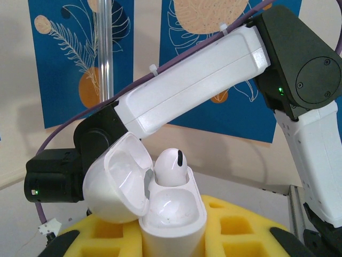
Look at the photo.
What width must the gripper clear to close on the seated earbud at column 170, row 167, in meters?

Approximately 0.014 meters.

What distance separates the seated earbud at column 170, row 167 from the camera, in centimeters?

Approximately 8.5 centimeters.

